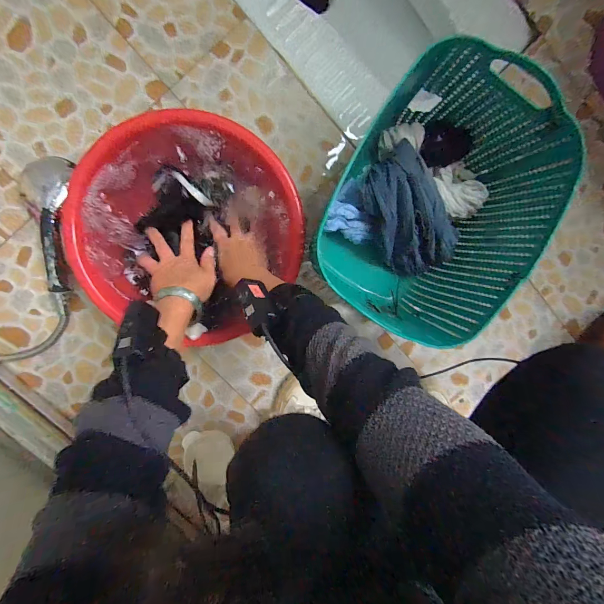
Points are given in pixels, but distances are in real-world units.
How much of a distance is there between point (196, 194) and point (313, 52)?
36.9 centimetres

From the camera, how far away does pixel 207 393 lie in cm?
62.2

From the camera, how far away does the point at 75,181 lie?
1.407 ft

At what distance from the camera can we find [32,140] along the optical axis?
52.6cm

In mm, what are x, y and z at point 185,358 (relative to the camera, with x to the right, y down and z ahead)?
(-224, 108, 591)

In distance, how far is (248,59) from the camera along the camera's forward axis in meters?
0.542

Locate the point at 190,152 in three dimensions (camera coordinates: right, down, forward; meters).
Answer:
(-0.170, -0.226, 0.457)

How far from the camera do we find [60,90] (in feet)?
1.706

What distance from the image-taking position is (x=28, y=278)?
0.551 metres

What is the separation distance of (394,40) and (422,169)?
42.5 centimetres

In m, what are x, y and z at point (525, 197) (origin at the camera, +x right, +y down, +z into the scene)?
(0.355, -0.166, 0.495)

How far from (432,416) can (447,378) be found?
521 mm

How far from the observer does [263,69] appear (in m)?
0.544

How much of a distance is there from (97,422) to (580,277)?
0.904 m

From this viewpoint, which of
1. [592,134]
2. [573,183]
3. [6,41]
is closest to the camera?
[573,183]

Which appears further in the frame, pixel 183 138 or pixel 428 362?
pixel 428 362

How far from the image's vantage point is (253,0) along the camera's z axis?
0.546 m

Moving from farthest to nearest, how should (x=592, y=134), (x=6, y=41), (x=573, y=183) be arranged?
(x=592, y=134) → (x=6, y=41) → (x=573, y=183)

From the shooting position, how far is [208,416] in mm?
630

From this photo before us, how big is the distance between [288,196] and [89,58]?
16.99 inches

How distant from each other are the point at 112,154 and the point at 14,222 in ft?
0.866

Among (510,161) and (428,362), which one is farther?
(428,362)
